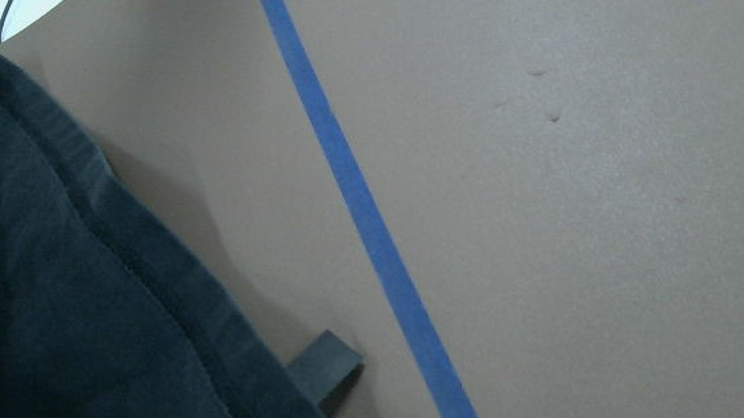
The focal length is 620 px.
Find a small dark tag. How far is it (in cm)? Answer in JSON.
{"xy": [325, 365], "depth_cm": 19.9}
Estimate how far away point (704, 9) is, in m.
0.214
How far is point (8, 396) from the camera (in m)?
0.227
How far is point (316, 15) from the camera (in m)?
0.270
